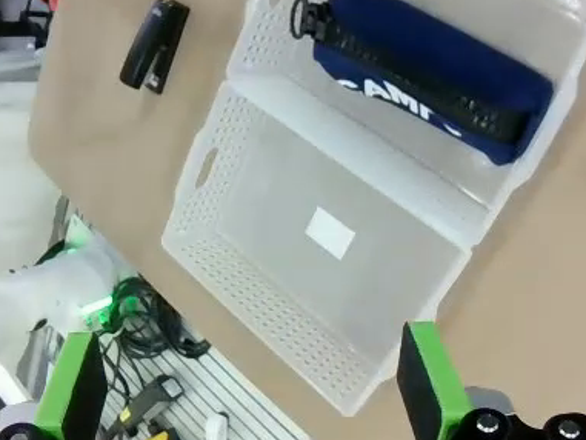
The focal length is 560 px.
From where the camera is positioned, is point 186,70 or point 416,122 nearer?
point 416,122

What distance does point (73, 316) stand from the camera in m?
0.939

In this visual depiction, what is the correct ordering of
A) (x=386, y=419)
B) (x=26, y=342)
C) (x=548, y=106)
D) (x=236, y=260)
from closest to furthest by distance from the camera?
(x=548, y=106) < (x=386, y=419) < (x=236, y=260) < (x=26, y=342)

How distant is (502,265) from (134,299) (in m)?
0.666

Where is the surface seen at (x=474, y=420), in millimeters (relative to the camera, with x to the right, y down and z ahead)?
(34, 38, 96)

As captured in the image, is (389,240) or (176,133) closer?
(389,240)

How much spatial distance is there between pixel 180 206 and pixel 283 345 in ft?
0.607

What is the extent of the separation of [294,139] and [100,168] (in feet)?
1.118

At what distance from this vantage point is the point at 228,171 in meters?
0.620

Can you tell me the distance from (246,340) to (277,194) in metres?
0.193

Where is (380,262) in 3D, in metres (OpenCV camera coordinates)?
(0.088, 0.043, 0.552)

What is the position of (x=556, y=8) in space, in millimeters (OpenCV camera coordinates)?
(224, -172, 409)

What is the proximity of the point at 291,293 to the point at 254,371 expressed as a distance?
12.7 cm

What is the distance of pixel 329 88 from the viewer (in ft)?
1.788

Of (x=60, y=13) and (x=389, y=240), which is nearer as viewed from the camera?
(x=389, y=240)

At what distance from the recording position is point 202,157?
57.1 cm

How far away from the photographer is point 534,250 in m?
0.465

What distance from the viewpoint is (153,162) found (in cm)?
70.8

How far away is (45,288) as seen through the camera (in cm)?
90.6

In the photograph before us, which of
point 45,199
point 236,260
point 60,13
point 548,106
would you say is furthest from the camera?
point 45,199

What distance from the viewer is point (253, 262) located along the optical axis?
2.113 feet

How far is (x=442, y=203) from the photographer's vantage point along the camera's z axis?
1.518 feet

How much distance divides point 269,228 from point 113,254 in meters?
0.484
